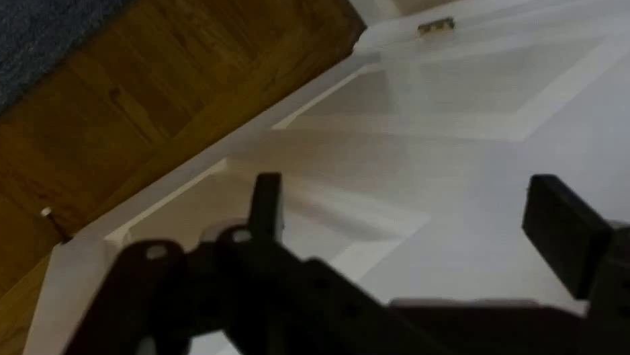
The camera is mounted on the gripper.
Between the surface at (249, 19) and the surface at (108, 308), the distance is 115.9 cm.
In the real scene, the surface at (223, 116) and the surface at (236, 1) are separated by 27.4 cm, point to point.
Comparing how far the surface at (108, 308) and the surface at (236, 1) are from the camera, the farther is the surface at (236, 1).
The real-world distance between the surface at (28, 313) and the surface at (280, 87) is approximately 74.1 cm.
